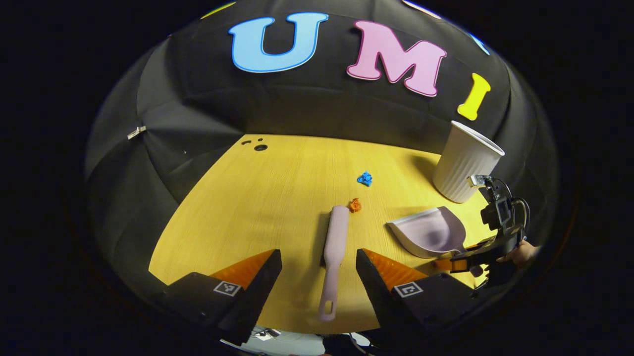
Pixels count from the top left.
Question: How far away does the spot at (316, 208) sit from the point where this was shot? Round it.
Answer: ~38 cm

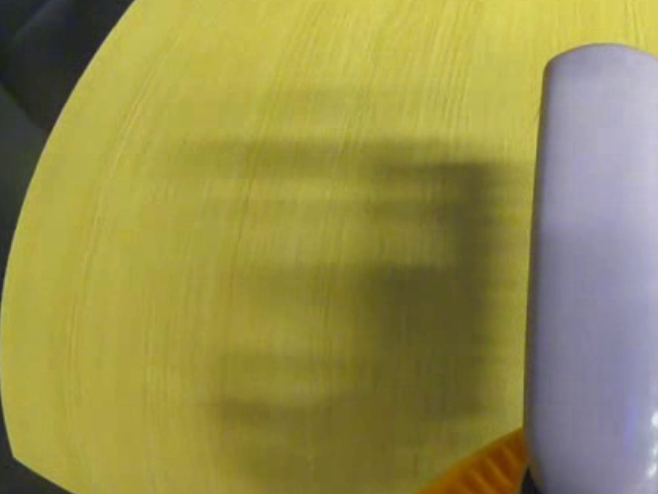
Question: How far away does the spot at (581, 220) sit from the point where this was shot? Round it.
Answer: ~10 cm

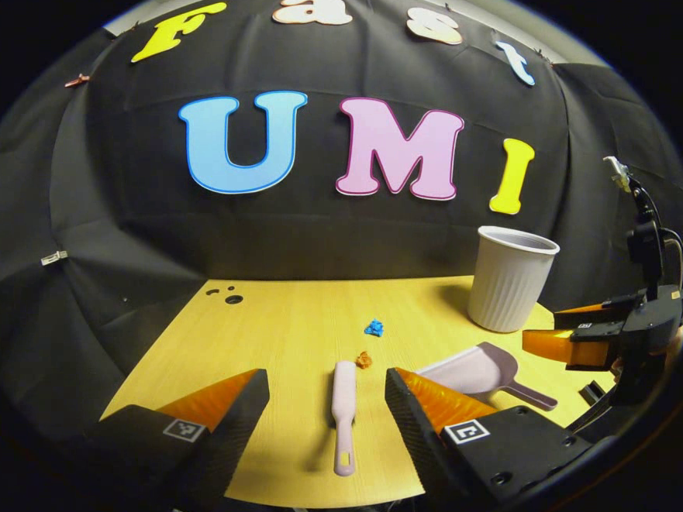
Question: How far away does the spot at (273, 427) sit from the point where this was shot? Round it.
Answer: ~29 cm

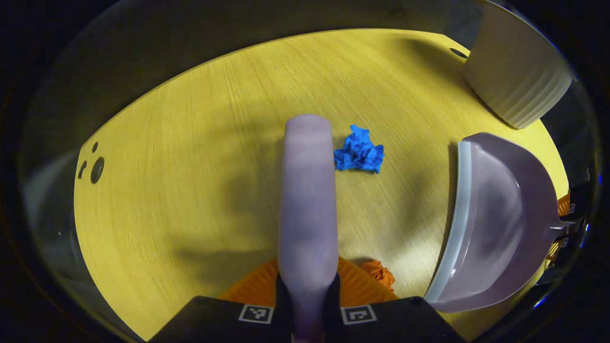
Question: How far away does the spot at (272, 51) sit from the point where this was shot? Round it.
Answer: ~25 cm

